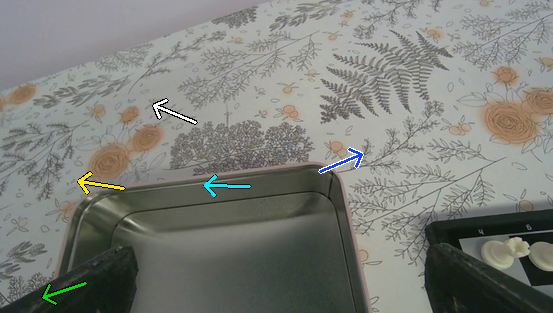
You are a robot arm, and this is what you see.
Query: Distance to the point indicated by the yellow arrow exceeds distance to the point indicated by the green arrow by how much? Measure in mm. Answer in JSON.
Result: {"value_mm": 217}
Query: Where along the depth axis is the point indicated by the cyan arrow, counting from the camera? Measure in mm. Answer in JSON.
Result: {"value_mm": 209}
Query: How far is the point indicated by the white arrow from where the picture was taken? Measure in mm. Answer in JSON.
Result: {"value_mm": 315}
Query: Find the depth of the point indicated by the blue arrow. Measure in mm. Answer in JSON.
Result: {"value_mm": 267}
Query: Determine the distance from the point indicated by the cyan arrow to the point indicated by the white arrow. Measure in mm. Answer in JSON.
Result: {"value_mm": 150}
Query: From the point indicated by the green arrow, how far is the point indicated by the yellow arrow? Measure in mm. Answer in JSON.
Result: {"value_mm": 255}
